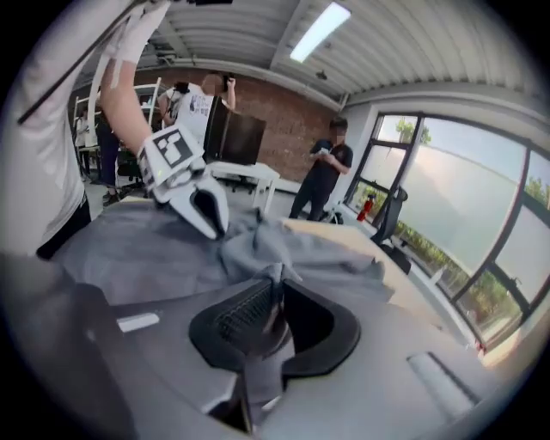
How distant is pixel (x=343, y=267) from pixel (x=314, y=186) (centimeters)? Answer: ~121cm
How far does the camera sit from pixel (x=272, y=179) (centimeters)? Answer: ~131cm
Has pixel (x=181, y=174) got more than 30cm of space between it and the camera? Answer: nope
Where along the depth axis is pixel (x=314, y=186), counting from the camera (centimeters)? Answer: ~139cm
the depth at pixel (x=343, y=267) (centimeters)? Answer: ~30cm
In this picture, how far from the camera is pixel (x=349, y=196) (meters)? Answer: ~2.56m
